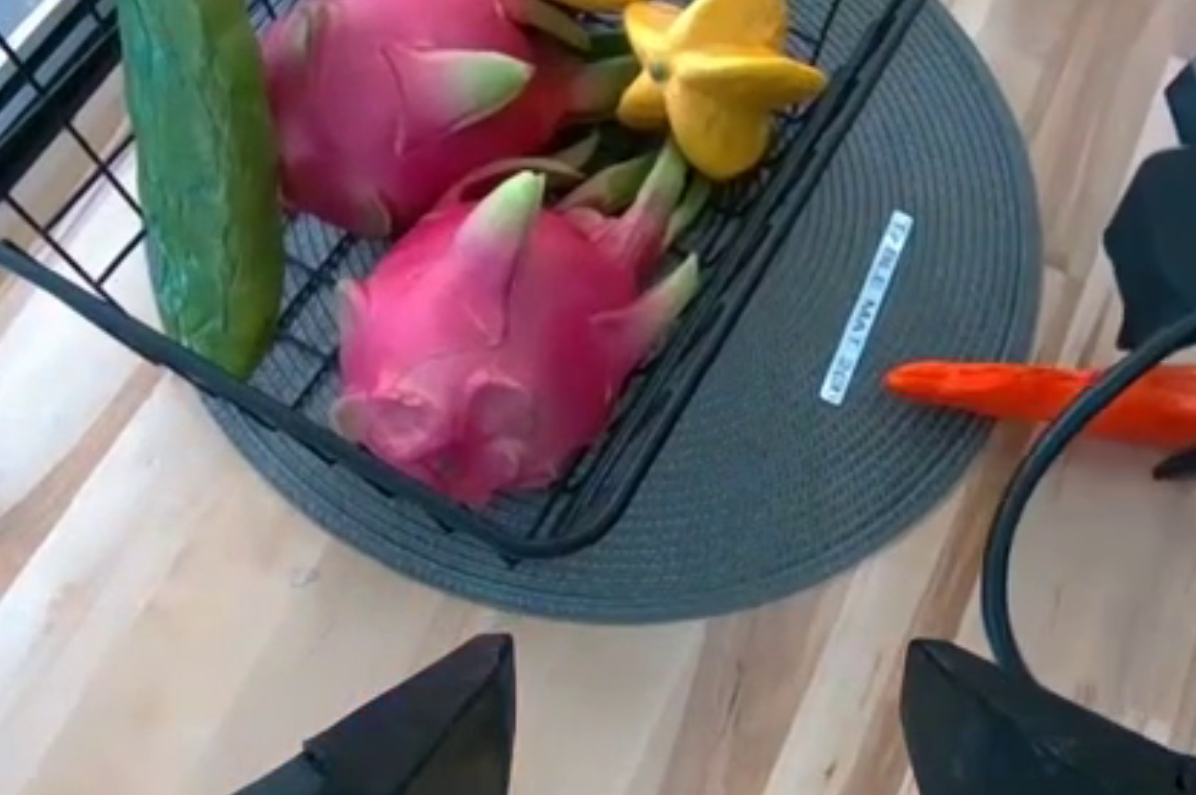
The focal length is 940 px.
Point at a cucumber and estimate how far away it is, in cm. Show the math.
Pixel: (211, 234)
Edge pixels: (139, 191), (279, 173)
Span in the image = sqrt((279 - 139)^2 + (191 - 173)^2) = 141 px
True span ≈ 4.1 cm
Depth = focal length * true span / span in the image = 940 * 4.1 / 141 = 27.3 cm
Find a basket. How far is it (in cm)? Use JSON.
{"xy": [12, 113], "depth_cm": 36.2}
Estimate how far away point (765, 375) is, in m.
0.377
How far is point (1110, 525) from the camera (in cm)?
37.3
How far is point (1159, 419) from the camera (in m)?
0.362
